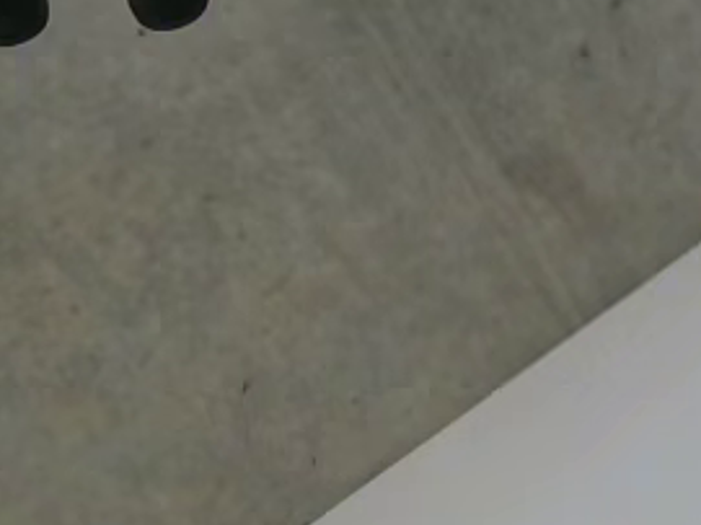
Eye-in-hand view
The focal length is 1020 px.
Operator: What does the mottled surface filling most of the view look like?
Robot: A stained, concrete-like grey surface
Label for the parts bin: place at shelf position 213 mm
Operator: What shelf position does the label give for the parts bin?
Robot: 213 mm
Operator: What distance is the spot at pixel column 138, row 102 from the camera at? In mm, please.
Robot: 632
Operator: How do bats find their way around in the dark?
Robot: Many bats use echolocation, making sounds and listening for the echoes.
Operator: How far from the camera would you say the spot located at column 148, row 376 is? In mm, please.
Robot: 637
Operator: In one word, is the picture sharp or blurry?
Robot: Blurry
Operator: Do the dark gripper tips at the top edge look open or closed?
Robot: Open, with a gap between them
